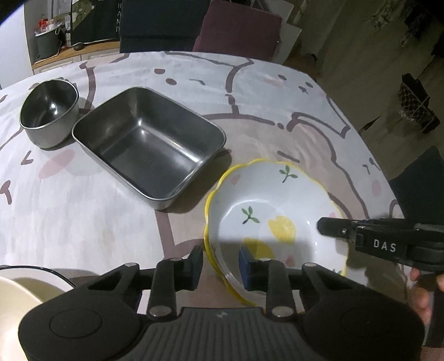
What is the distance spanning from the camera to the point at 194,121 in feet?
0.68

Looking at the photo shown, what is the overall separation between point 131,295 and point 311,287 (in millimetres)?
75

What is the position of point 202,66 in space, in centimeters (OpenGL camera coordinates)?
(-3.6, 26.3, -33.8)

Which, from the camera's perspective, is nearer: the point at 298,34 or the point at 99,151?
the point at 99,151

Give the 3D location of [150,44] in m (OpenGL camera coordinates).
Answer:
(-0.344, 0.758, -0.743)

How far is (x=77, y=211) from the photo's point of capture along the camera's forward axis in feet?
0.56

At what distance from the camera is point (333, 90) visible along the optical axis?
215.6 centimetres

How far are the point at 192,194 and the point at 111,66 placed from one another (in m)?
0.30

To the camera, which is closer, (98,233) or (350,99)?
(98,233)

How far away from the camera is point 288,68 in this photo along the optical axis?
17.80 inches

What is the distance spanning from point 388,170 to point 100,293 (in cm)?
254.1

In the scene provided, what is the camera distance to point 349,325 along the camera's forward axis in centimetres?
4.6

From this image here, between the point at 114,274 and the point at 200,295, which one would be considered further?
the point at 200,295

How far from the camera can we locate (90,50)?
114.8cm

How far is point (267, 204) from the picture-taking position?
0.729 feet

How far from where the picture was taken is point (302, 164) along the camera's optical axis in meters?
0.28

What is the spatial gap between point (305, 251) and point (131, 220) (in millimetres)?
181
